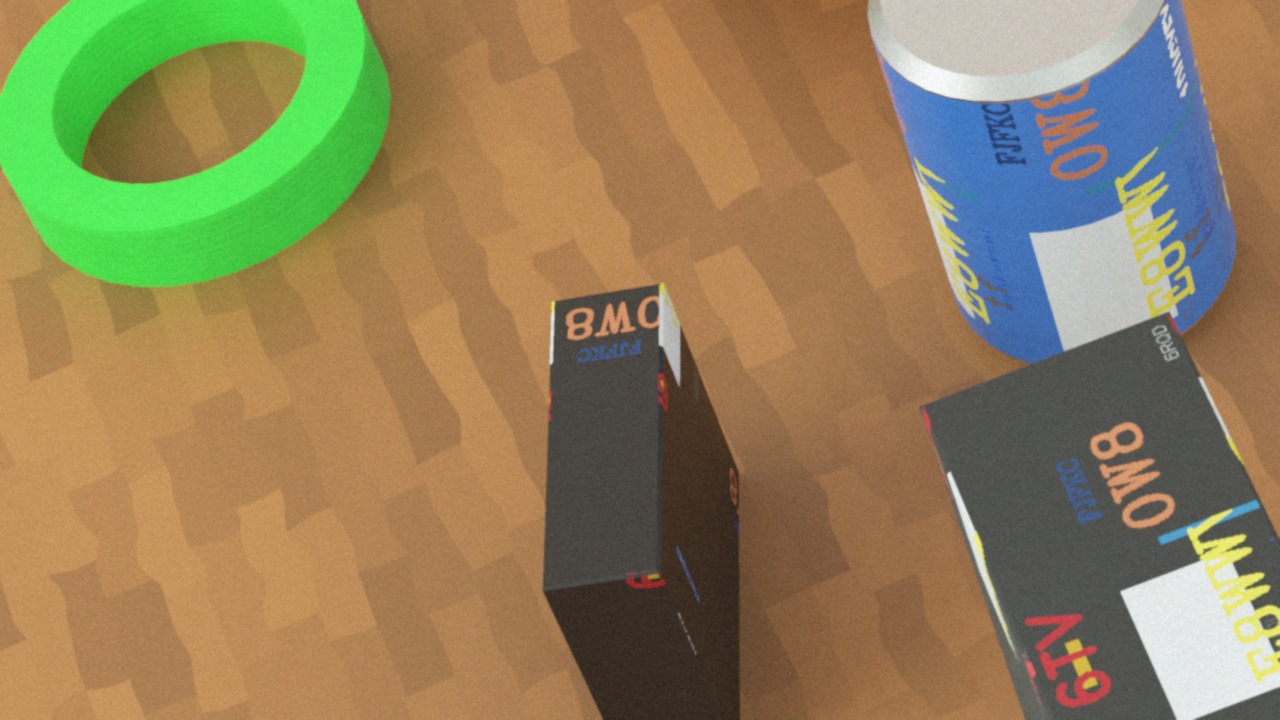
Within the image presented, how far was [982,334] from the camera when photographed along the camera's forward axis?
3.555 feet

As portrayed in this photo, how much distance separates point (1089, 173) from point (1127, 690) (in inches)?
10.86

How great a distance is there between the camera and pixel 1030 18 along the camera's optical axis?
1005 millimetres

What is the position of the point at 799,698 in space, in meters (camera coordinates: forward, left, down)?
(1.035, -0.039, 0.083)

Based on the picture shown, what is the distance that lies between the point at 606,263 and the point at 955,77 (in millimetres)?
170

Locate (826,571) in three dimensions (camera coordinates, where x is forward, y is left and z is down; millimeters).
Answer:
(1058, -47, 53)

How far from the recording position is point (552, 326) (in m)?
1.028

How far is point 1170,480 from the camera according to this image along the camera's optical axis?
789 millimetres

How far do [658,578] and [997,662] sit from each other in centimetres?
10.1

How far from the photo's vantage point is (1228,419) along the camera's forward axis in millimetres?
1055

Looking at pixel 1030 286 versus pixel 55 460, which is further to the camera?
pixel 55 460

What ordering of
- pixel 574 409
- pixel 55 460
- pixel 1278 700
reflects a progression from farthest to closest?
pixel 55 460
pixel 574 409
pixel 1278 700

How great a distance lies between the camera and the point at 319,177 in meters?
1.172

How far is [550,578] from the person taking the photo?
0.978 metres

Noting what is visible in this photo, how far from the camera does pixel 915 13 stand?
40.01 inches

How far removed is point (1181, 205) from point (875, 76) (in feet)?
0.469

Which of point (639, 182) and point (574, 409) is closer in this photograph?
point (574, 409)

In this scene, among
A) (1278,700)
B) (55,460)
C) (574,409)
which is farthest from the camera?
(55,460)

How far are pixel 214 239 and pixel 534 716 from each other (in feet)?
0.623

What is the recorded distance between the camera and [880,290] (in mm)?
1112

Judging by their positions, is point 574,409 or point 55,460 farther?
point 55,460

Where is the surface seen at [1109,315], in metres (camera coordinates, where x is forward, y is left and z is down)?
(1.055, -0.117, -0.011)

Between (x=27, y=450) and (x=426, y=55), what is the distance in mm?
164
